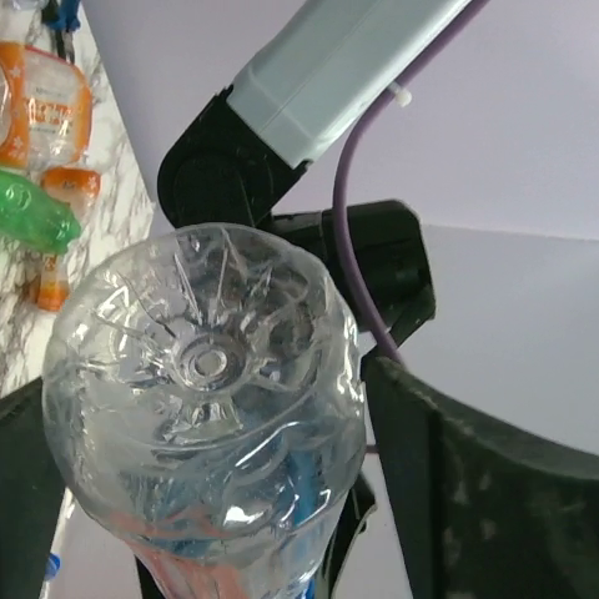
Prompt: With the picture turned half a revolution, where would the orange bottle seen at (13, 105) lie relative to the gripper, left or right?
Response: Right

Prompt: Reading the image line by line, starting at the top like a page of text, which of the orange bottle seen at (13, 105) or the green bottle seen at (1, 200) comes earlier?
Response: The orange bottle

Prompt: Which direction of camera yaw, right or left, would bring the green bottle seen at (1, 200) closer to the middle of the image?
Response: Left

Prompt: Sorting by position in the frame with the highest in the image listed first, which of the green bottle seen at (1, 200) or the orange bottle seen at (13, 105) comes first?
Response: The orange bottle

